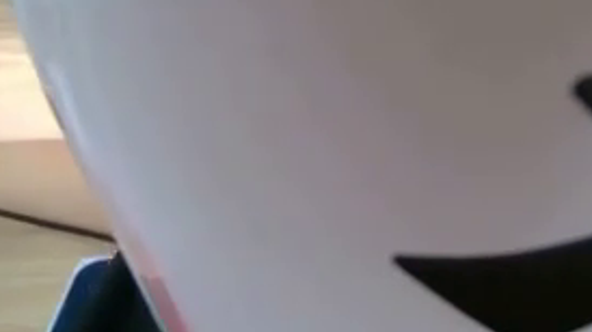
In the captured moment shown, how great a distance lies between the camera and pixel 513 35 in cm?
4.1

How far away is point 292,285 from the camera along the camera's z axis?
55 millimetres

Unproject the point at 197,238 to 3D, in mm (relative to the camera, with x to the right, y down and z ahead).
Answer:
(-7, 6, 55)

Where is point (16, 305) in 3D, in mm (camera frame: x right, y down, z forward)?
(-161, 82, 422)

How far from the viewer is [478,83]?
0.042 metres

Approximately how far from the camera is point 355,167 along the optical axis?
46mm

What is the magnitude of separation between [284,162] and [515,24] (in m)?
0.017

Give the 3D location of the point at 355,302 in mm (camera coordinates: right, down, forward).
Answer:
(5, 11, 54)

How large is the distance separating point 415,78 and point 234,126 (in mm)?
12

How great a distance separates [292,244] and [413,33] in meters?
0.019

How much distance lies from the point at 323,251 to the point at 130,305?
0.046m

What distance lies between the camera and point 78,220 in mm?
490

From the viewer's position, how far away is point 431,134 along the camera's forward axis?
0.044 meters

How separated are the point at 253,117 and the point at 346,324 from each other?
20 millimetres

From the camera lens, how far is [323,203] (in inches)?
1.92

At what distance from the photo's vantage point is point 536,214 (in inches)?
1.88

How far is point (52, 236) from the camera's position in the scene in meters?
0.477
